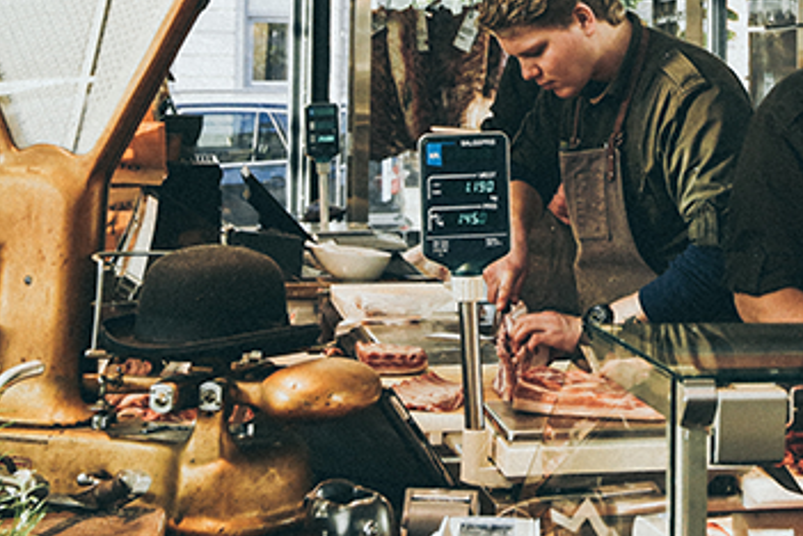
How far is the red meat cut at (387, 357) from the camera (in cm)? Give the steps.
Edges: (356, 358), (427, 358)
Physical size ~ 15.3 cm
Apparent size = 427 - 356 = 71 px
Focal length ~ 1310 px
Distance = focal length * physical size / apparent size = 1310 * 15.3 / 71 = 282.3 cm
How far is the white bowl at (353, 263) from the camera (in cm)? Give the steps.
Edges: (305, 244), (391, 259)
Physical size ~ 28.1 cm
Apparent size = sqrt((391 - 305)**2 + (259 - 244)**2) = 87 px
Distance = focal length * physical size / apparent size = 1310 * 28.1 / 87 = 423.1 cm
